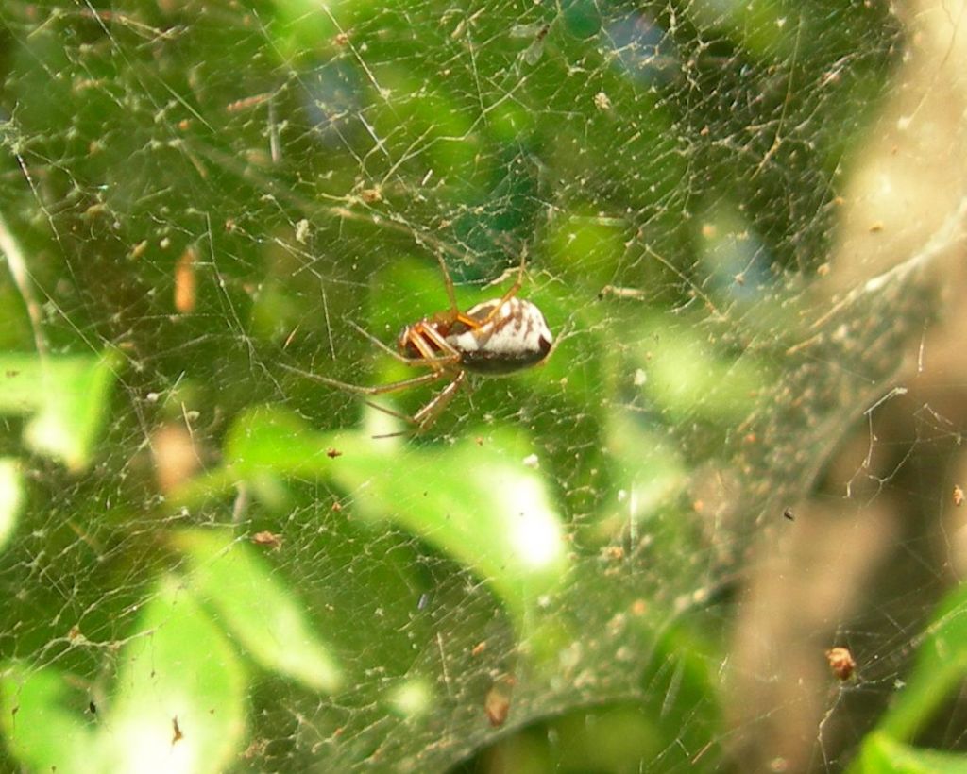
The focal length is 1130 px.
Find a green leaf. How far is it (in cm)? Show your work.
Pixel: (432, 507)
Edge pixels: (229, 435), (565, 539)
Span in pixels = √((565 - 229)² + (539 - 435)²) = 352 px
Actual span ≈ 2.9 cm
Distance from the camera = focal length · actual span / span in pixels = 1130 · 2.9 / 352 = 9.3 cm
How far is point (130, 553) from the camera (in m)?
0.09
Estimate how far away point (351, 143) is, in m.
0.09
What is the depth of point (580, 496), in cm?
10.2
